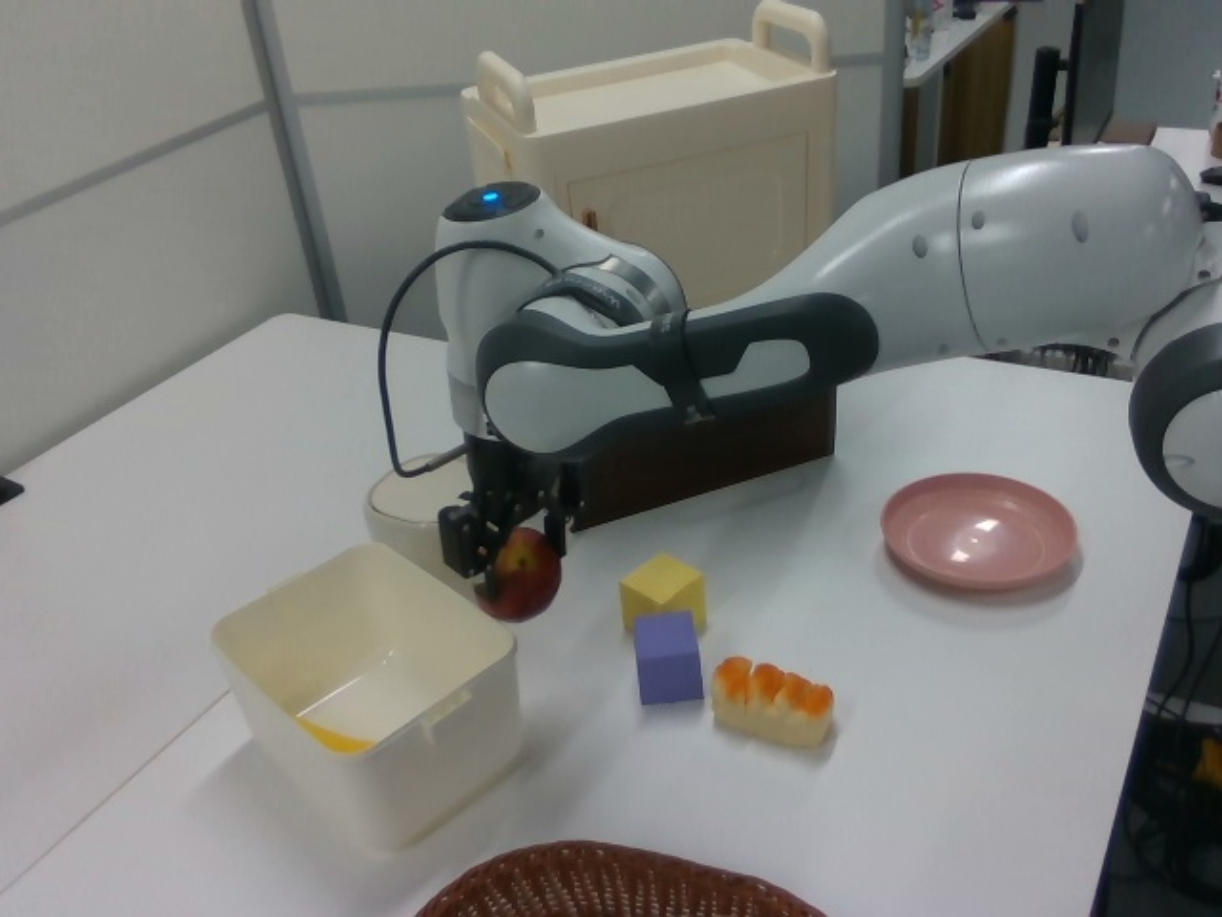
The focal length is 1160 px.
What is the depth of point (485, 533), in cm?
95.0
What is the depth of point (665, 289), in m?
0.791
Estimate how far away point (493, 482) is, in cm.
90.6
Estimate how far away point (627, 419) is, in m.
0.712
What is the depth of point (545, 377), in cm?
70.5
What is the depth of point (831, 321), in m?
0.644
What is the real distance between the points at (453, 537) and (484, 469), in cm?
6.7
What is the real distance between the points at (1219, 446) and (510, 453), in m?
0.492
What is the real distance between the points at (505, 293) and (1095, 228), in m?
0.378
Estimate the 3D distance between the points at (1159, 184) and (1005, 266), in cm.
8.4
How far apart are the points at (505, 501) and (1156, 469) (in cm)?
49.8
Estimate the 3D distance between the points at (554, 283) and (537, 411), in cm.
10.1
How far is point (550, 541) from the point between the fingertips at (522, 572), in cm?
3.9
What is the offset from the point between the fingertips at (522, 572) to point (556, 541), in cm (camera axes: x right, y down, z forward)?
2.9, -2.6, 1.0
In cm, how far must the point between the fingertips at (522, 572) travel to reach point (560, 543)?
4.1
